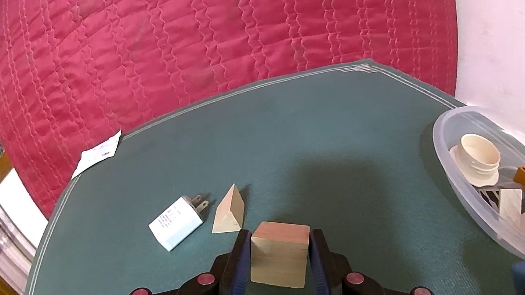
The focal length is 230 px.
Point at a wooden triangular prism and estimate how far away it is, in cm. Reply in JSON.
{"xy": [230, 211], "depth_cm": 17.1}
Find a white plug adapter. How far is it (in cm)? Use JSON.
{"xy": [177, 224], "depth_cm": 17.2}
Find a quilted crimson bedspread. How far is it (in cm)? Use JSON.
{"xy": [208, 11], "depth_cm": 37.6}
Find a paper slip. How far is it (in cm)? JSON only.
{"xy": [98, 154], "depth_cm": 37.5}
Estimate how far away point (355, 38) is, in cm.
49.6
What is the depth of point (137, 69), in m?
0.395
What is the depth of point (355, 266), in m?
0.140
